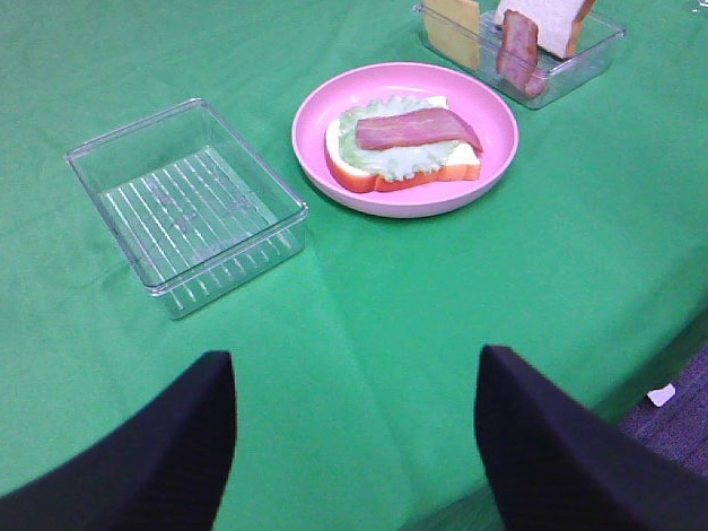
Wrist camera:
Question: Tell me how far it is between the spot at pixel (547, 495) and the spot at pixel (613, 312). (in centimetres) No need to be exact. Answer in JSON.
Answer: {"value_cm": 38}

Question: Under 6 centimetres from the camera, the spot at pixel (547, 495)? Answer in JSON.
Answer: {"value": false}

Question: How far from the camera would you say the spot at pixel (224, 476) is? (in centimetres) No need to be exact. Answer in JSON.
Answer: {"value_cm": 11}

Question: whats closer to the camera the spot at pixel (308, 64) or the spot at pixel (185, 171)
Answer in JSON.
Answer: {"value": "spot at pixel (185, 171)"}

